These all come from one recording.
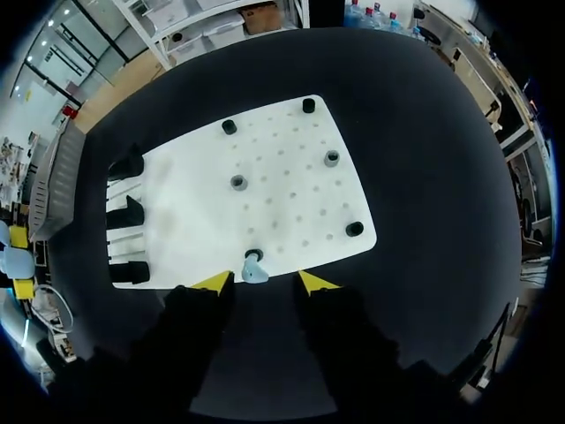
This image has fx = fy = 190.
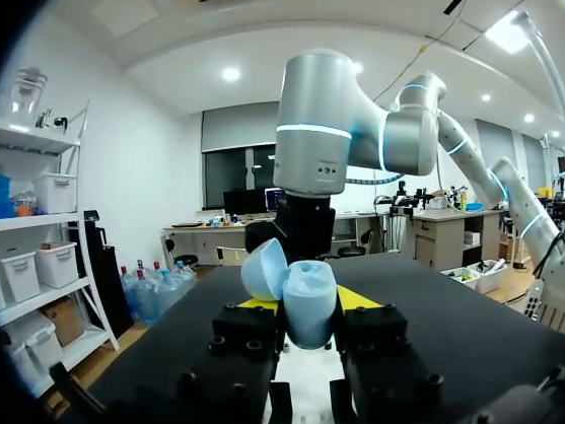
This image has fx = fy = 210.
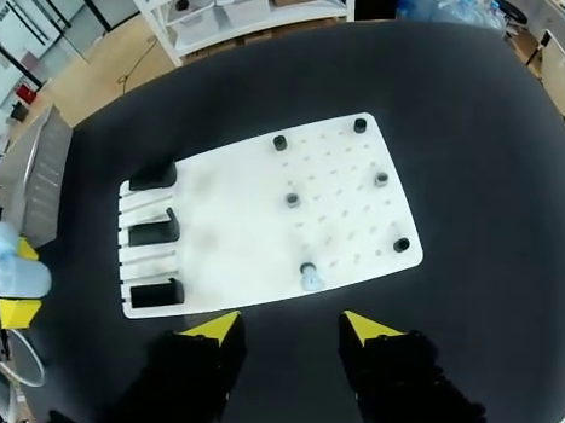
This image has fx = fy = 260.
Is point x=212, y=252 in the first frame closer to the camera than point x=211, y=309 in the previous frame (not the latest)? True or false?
True
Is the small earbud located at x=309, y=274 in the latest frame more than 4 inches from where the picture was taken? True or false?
True
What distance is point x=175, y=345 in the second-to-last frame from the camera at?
10.7 inches
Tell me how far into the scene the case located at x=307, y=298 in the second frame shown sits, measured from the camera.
3.5 inches
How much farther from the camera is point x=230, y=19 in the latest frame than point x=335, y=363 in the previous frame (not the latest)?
36.9 inches
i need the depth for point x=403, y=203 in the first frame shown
5.6 inches
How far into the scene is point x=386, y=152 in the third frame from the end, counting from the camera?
6.1 inches
